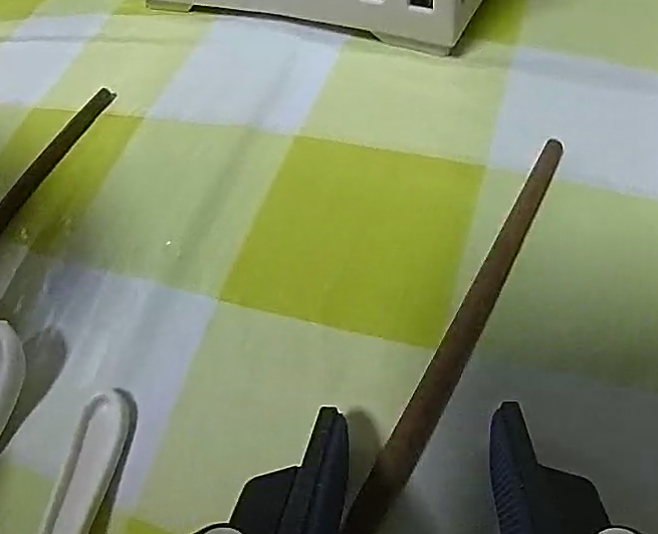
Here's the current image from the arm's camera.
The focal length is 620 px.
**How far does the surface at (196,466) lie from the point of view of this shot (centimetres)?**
13.3 cm

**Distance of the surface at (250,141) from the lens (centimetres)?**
18.4 cm

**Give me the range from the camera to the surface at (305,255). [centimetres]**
15.8 cm

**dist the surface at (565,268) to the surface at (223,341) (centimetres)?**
8.6 cm

